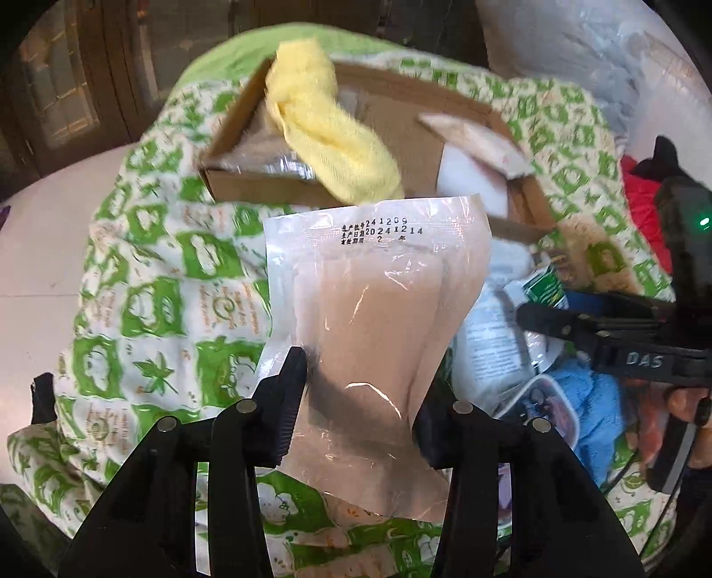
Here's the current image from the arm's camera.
How far into the scene is the point at [472, 282], counting from the camera in centimeters?
Answer:
About 10.6 cm.
Depth to the green-patterned quilt @ [147, 284], please. Answer in centimeters.
Answer:
About 13.1 cm.
From where the camera stands, is the point at [125, 275] or the cardboard tray @ [413, 119] closer?
Answer:
The point at [125, 275].
Need depth of the point at [235, 115] from the camera. Answer in centimeters.
Answer:
About 17.5 cm.
Can you tell how far the point at [499, 94] is from the camera in centimeters?
Answer:
About 27.0 cm.
the depth at the point at [545, 178] in centimeters?
Answer:
About 25.4 cm.
need distance the green-patterned quilt @ [147, 284] to the point at [545, 178]
Answer in centimeters.
Answer:
About 40.1 cm.
Tell me how far into the scene the point at [163, 285] sits, measured from the camera. Answer in centimeters.
Answer:
About 13.2 cm.
